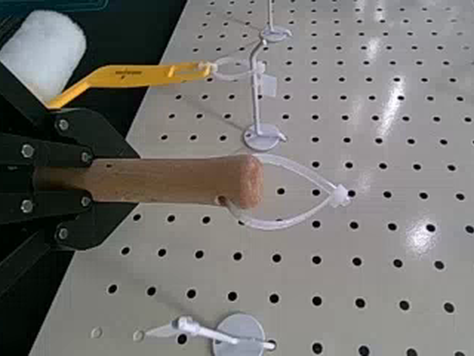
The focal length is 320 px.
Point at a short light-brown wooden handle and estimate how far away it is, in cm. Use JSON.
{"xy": [208, 180], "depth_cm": 10.4}
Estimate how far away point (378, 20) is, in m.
0.408
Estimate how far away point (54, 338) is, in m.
0.209
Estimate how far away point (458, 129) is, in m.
0.296
